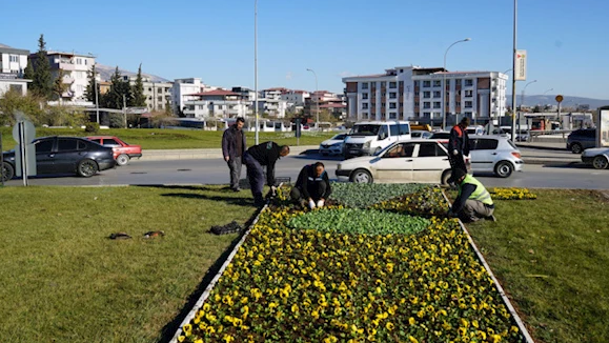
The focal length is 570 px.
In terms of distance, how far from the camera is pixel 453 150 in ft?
52.8

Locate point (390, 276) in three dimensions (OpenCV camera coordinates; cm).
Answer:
(114, 138, 745)

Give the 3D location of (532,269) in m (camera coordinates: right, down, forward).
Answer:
(3.26, 1.40, 7.95)

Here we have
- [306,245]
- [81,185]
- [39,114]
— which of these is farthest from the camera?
[39,114]

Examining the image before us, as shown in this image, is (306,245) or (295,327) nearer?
(295,327)

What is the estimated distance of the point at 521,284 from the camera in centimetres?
729

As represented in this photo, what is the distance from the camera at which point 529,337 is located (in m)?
5.40

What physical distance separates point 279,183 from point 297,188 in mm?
2954

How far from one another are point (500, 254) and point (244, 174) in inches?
548

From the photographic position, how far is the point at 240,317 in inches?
239

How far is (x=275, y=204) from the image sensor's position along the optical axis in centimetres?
1286

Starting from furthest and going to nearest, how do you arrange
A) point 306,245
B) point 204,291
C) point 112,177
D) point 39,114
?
point 39,114
point 112,177
point 306,245
point 204,291

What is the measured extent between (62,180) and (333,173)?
32.0ft

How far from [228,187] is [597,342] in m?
11.8

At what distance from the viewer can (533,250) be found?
8969 mm

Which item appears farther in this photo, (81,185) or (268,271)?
(81,185)

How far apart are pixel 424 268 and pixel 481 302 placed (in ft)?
4.68

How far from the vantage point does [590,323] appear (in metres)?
5.97

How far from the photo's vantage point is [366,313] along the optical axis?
6049 mm

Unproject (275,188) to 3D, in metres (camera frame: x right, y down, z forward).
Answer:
(-0.70, 0.41, 13.63)

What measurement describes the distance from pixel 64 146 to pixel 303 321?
1805cm

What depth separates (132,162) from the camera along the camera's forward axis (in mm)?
29854

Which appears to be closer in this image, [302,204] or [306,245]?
[306,245]
